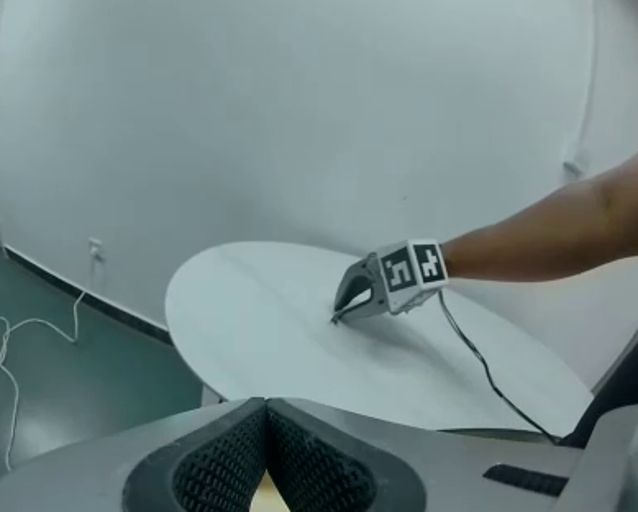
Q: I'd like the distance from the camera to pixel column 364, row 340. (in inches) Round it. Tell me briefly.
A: Seen from the camera, pixel column 364, row 340 lies at a depth of 17 inches.
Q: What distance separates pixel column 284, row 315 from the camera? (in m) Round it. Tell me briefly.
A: The camera is separated from pixel column 284, row 315 by 0.41 meters.
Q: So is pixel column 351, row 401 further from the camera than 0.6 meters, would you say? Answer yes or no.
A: No.
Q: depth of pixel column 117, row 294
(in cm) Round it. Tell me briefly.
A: The z-distance from the camera to pixel column 117, row 294 is 98 centimeters.
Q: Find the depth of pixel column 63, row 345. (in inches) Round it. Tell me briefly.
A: The estimated depth of pixel column 63, row 345 from the camera is 29 inches.
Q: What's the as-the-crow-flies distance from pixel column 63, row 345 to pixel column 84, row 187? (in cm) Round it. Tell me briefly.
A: The real-world distance between pixel column 63, row 345 and pixel column 84, row 187 is approximately 79 centimeters.
